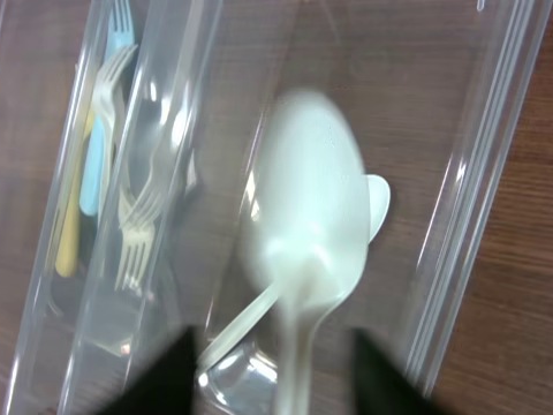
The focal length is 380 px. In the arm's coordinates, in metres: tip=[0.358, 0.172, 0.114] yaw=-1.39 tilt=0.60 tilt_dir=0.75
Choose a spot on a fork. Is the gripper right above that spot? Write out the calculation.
Fork: at (120, 38)
Spot straight below the gripper: (351, 282)
Offset right in the picture ≈ -0.171 m
Offset up in the picture ≈ 0.174 m
Picture right, in the arm's axes = (cos(yaw), sin(yaw)) = (cos(-1.39), sin(-1.39)) = (0.180, -0.984)
Picture up, in the arm's axes = (-sin(yaw), cos(yaw)) = (0.984, 0.180)
Move = offset right · picture right + offset up · picture up = -0.171 · (0.180, -0.984) + 0.174 · (0.984, 0.180) = (0.140, 0.200) m
New position = tip + move = (0.358, 0.172) + (0.140, 0.200) = (0.498, 0.372) m
Distance to move = √(0.140² + 0.200²) = 0.244 m
Lined up (within 0.02 m)? 0.244 ≥ 0.02, so no
